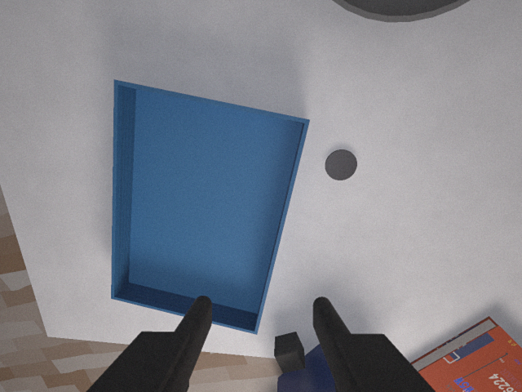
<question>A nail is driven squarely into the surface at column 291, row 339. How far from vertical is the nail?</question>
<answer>90°</answer>
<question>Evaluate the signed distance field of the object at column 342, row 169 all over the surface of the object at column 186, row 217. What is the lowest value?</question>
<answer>2.1 cm</answer>
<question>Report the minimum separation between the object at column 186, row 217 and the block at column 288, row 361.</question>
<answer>2.8 cm</answer>
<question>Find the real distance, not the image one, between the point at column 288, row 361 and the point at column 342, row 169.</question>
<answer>17.4 cm</answer>
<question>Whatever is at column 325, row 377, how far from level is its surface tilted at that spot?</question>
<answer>90°</answer>
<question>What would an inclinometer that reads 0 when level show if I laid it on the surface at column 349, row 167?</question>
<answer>0°</answer>
